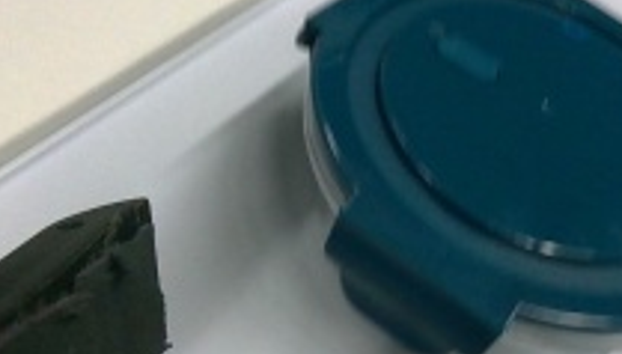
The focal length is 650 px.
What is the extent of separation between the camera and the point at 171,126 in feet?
0.840

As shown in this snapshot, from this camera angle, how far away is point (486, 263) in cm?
15.7

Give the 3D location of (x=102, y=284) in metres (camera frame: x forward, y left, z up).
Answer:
(0.079, 0.024, -0.013)

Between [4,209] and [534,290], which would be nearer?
[534,290]

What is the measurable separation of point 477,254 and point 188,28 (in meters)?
0.164

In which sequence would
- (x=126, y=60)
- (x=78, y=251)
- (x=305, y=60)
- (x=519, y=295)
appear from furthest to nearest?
(x=305, y=60)
(x=126, y=60)
(x=519, y=295)
(x=78, y=251)

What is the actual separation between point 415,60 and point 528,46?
0.148 feet

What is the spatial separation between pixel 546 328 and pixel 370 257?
0.047m

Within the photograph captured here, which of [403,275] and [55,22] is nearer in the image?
[403,275]

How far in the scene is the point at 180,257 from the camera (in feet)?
0.730

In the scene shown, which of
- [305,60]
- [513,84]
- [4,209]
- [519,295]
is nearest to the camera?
[519,295]

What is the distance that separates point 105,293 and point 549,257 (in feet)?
0.392

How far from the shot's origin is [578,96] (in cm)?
20.2

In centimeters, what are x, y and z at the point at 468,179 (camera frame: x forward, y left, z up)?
(17.1, -4.3, -0.1)

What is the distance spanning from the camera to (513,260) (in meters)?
0.160

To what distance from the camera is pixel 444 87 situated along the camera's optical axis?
193mm

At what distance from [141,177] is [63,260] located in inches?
6.56

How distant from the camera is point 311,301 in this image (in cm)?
21.9

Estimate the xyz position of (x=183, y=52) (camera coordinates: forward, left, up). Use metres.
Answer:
(0.277, 0.050, 0.051)

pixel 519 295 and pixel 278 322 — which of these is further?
pixel 278 322

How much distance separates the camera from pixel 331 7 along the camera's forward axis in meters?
0.210

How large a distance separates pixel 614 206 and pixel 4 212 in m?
0.190

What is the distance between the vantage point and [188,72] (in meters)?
0.274
